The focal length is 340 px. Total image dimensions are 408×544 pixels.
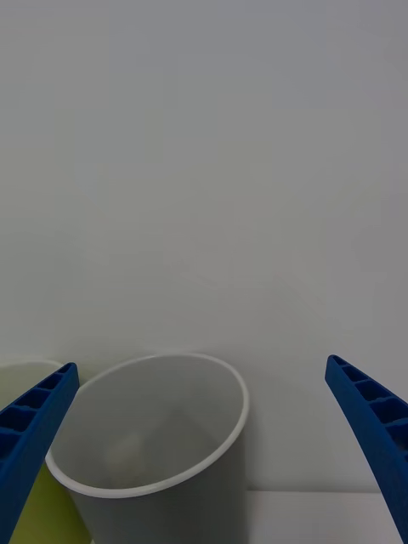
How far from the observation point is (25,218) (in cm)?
42.8

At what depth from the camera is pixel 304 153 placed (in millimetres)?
344

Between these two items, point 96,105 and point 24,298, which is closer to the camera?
point 96,105

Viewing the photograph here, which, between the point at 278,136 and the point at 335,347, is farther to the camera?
the point at 335,347

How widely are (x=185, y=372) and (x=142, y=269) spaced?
147 mm

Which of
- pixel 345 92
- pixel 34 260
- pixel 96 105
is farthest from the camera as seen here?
pixel 34 260

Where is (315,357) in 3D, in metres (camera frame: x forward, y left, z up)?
(0.415, -0.143, -0.103)

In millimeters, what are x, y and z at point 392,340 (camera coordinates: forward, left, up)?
(392, -227, -78)

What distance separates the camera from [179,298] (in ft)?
1.377

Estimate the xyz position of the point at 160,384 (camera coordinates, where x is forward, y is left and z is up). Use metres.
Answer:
(0.449, 0.054, -0.148)

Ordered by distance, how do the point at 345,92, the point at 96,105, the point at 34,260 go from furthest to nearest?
the point at 34,260 → the point at 96,105 → the point at 345,92

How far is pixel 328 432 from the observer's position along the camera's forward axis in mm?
447

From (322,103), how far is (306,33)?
6.5cm

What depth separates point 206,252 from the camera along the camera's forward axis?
1.295ft

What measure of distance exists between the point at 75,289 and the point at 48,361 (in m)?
0.122

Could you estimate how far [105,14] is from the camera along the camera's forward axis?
0.348 meters

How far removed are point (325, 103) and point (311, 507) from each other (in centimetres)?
50.3

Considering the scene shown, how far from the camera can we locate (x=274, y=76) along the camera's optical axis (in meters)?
0.331

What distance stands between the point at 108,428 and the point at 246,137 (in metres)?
0.386

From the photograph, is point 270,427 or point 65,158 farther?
point 270,427

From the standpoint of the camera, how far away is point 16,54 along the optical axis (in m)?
0.378

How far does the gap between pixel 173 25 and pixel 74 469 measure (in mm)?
466

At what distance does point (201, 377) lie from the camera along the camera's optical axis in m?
0.429
